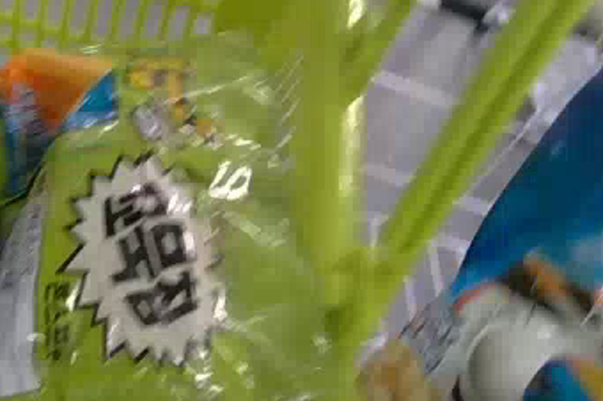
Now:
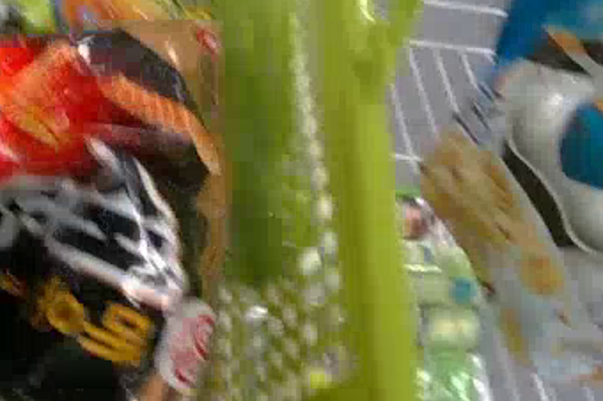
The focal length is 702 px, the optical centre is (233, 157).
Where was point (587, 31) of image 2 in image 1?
[572, 269]
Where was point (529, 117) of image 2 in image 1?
[489, 358]
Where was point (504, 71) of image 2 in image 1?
[469, 291]
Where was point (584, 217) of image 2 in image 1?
out of view
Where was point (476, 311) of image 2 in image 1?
out of view
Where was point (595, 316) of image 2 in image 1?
out of view
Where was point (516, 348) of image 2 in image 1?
out of view
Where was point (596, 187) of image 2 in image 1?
out of view
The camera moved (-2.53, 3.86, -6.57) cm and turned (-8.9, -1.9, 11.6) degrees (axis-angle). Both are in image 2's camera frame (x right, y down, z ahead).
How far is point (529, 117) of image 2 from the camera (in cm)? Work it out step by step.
Same point in image 1: (489, 358)
Lens distortion: small
Corrected for the turn = (489, 358) rotated by (8.9, 1.9, -11.6) degrees = (533, 190)
Shift in y = 190 - 117 = 73 px
Pixels from centre = 190 - 157 = 33 px
Depth = (focal length * move down - pixels from centre * move ahead) / shift = (702 * 3.86 - 33 * (-6.57)) / 73 = (2709.72 - (-216.81)) / 73 = 2926.53 / 73 = 40.1 cm
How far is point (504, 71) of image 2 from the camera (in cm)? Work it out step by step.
Same point in image 1: (469, 291)
Lens distortion: small
Corrected for the turn = (469, 291) rotated by (8.9, 1.9, -11.6) degrees = (503, 130)
Shift in y = 130 - 71 = 59 px
Pixels from centre = 130 - 157 = -27 px
Depth = (focal length * move down - pixels from centre * move ahead) / shift = (702 * 3.86 - (-27) * (-6.57)) / 59 = (2709.72 - 177.39) / 59 = 2532.33 / 59 = 42.9 cm
